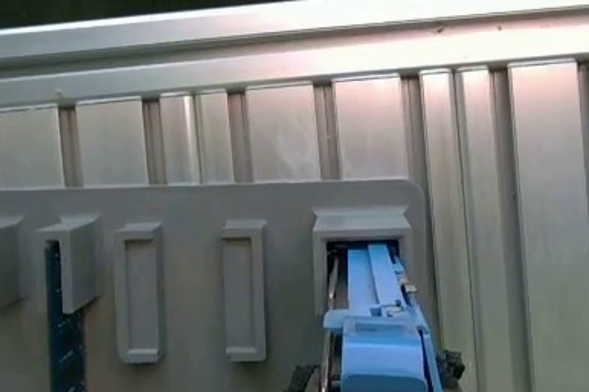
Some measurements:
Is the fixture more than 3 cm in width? no
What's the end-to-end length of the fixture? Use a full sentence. The real-world length of the fixture comes to approximately 6.1 cm.
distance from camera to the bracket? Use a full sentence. Looking through the camera, the bracket is about 11.5 cm away.
